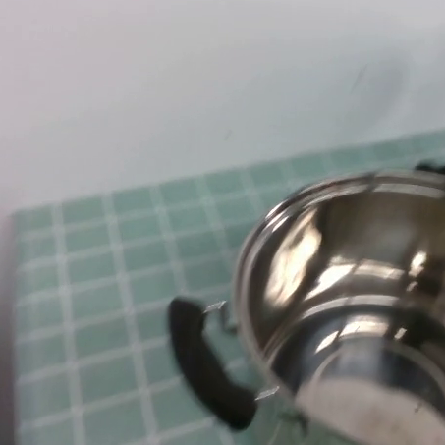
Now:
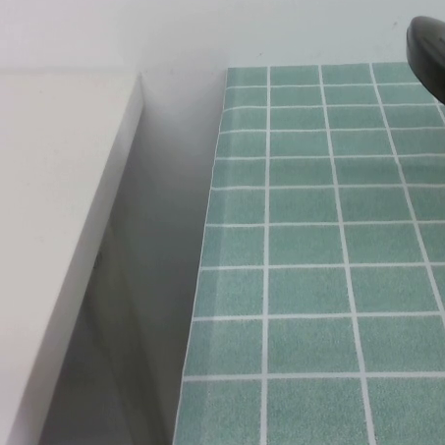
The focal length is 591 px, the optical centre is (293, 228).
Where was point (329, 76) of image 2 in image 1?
[115, 206]
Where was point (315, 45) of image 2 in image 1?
[96, 177]
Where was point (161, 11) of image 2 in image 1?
out of view
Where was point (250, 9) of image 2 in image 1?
[22, 160]
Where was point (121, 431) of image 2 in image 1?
out of view
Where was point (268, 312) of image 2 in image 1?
out of view
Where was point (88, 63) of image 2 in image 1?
out of view
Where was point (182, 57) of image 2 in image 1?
out of view
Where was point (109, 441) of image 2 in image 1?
out of view
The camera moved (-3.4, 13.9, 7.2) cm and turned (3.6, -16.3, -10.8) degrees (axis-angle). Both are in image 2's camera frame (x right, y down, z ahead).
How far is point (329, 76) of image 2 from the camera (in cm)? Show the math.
Same point in image 1: (115, 206)
Lens distortion: small
Without the rotation = (115, 206) rotated by (-3.6, 16.3, 10.8) degrees = (291, 227)
Shift in y = 227 - 76 = 151 px
Pixels from centre = 227 - 228 = -1 px
Depth = (focal length * move down - pixels from centre * move ahead) / shift = (591 * 13.9 - (-1) * 7.2) / 151 = (8214.9 - (-7.2)) / 151 = 8222.1 / 151 = 54.5 cm
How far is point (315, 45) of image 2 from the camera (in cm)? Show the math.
Same point in image 1: (96, 177)
Lens distortion: small
Without the rotation = (96, 177) rotated by (-3.6, 16.3, 10.8) degrees = (279, 197)
Shift in y = 197 - 45 = 152 px
Pixels from centre = 197 - 228 = -31 px
Depth = (focal length * move down - pixels from centre * move ahead) / shift = (591 * 13.9 - (-31) * 7.2) / 152 = (8214.9 - (-223.2)) / 152 = 8438.1 / 152 = 55.5 cm
